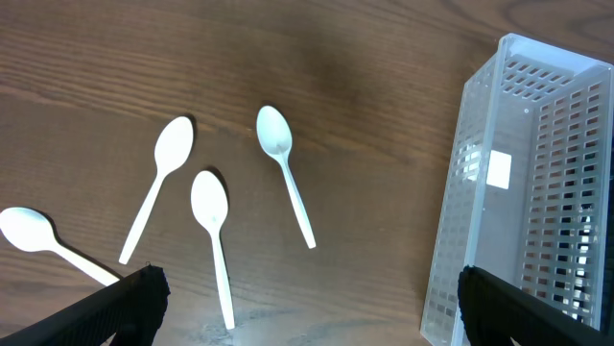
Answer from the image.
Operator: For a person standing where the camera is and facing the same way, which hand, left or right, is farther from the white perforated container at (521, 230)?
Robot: left
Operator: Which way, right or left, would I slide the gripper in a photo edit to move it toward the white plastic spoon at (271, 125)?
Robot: left
